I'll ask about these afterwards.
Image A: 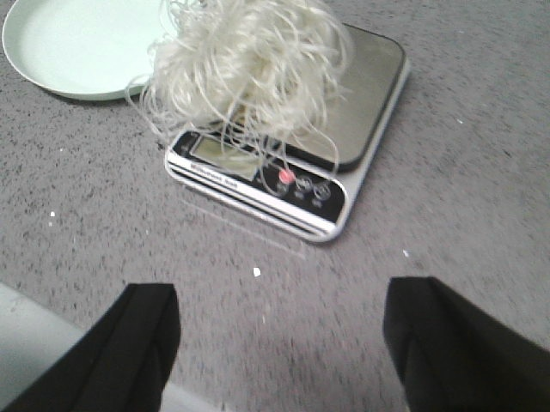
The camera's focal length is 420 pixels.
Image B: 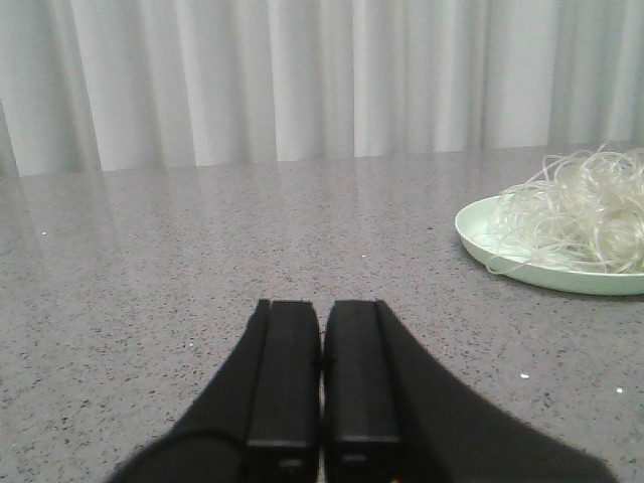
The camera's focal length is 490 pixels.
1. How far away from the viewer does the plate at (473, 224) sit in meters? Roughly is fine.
0.44 m.
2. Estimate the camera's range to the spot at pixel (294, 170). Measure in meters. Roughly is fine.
0.73 m.
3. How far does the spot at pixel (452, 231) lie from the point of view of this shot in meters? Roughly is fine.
0.45 m.
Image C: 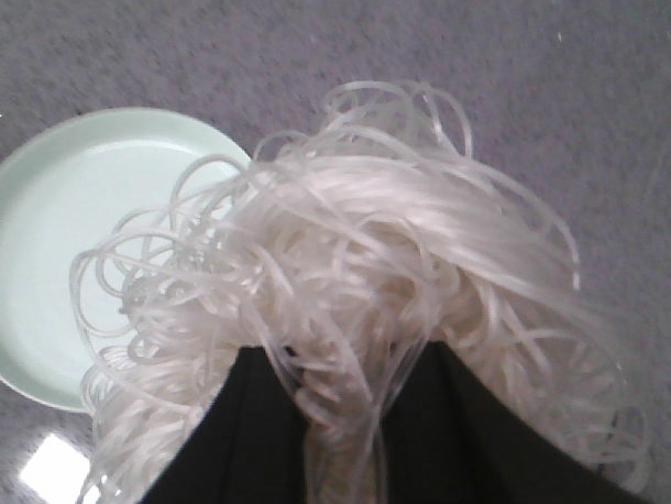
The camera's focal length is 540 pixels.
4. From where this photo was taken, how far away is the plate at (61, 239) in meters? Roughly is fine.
0.33 m.
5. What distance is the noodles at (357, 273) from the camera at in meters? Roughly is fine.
0.12 m.
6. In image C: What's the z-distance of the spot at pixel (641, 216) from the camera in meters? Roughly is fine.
0.36 m.
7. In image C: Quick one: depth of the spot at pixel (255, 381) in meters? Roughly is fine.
0.10 m.
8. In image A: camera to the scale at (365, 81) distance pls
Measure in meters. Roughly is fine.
0.35 m.
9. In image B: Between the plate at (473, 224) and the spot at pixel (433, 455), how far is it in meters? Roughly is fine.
0.40 m.
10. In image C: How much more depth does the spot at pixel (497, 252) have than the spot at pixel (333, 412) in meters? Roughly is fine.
0.02 m.
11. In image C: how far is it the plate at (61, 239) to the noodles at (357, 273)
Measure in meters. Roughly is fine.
0.27 m.
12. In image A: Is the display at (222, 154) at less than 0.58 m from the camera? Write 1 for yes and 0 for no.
1
